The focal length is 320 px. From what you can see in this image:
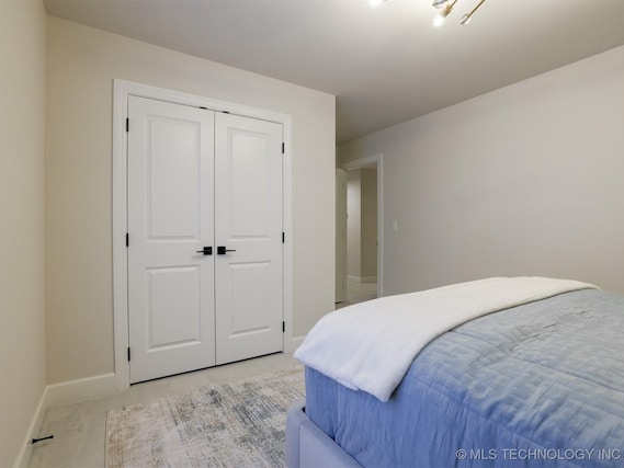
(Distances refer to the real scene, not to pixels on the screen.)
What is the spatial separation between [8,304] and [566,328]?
2.05 metres

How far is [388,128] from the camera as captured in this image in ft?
13.6

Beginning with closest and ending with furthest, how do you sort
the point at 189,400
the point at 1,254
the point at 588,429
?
the point at 588,429 < the point at 1,254 < the point at 189,400

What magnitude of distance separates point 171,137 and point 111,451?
1.93 meters

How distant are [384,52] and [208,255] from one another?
203cm

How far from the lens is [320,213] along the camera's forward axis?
9.95 ft

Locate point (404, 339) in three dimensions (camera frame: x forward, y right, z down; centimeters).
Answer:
(92, 27, 31)

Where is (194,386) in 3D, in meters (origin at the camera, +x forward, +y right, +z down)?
(2.16, -0.81, 1.05)

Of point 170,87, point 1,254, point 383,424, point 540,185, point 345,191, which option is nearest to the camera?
point 383,424

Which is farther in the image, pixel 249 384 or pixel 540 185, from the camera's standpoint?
pixel 540 185

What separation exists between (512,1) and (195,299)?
2820 mm

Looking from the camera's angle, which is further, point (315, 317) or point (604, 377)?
point (315, 317)

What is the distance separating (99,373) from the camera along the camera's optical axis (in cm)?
206

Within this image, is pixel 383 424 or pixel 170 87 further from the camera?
pixel 170 87

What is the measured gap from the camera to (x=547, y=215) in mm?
2720

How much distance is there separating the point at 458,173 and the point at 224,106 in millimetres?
2439

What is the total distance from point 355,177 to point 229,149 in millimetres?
4423

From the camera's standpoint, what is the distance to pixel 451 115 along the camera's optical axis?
11.3ft

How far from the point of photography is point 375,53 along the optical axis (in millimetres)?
2373

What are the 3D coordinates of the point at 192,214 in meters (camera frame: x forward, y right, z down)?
(2.38, -0.91, -0.15)

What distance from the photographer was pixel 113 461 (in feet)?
4.70

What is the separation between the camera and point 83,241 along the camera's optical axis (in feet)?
6.61

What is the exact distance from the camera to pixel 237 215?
2584 millimetres
